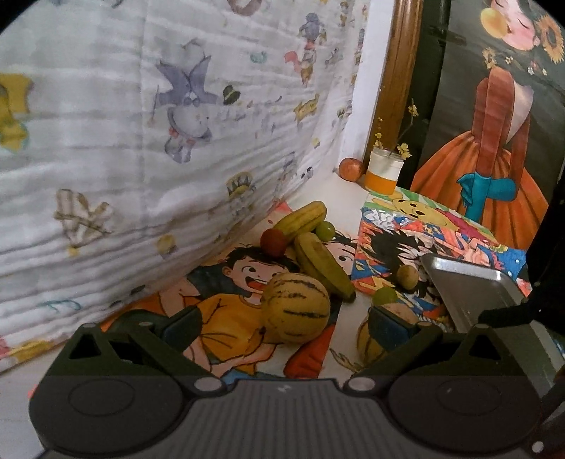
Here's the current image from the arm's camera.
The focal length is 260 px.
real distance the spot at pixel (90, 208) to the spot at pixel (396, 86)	711 millimeters
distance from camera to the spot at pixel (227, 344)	175 millimeters
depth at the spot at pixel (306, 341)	178 millimeters
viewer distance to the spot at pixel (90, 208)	98 millimeters
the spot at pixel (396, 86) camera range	547 millimeters
